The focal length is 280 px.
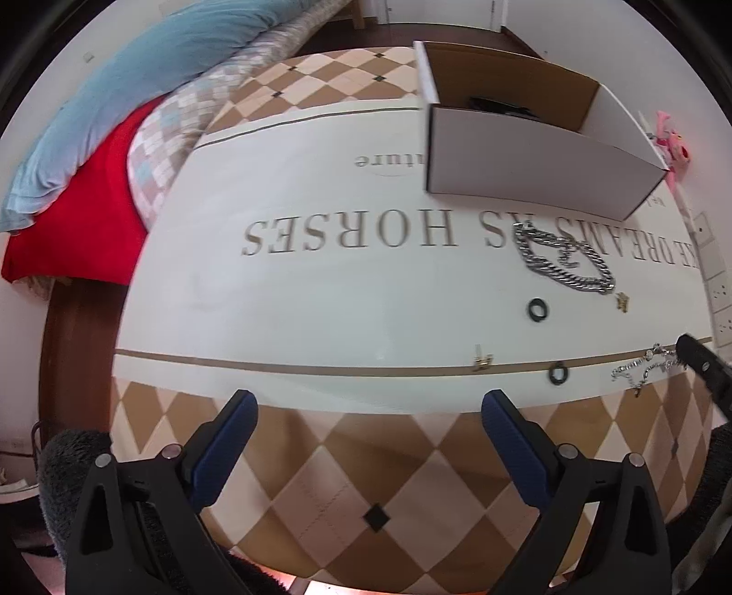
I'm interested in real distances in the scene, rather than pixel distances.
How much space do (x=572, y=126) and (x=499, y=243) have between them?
0.628ft

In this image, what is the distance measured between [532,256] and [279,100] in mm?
302

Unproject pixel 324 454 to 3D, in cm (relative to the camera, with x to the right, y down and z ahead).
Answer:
(-2.3, 7.7, 13.6)

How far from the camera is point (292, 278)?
0.168 meters

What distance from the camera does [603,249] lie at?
150 millimetres

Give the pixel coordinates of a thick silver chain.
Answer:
(565, 262)

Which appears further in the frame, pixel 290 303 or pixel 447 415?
pixel 290 303

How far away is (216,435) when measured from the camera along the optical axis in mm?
78

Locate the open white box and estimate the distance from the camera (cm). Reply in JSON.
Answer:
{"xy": [530, 155], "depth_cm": 12.4}

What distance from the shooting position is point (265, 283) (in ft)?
0.558

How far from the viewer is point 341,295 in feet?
0.530

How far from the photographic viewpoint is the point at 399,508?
12.2 centimetres

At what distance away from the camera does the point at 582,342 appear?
0.443ft

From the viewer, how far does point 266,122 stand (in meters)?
0.228

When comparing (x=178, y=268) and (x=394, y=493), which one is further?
(x=178, y=268)

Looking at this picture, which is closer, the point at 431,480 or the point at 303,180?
the point at 431,480

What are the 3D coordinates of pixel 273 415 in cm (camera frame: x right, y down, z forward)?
(-5.3, 5.9, 14.5)

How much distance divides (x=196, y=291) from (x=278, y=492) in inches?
5.74

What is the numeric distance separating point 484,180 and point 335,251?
106 millimetres
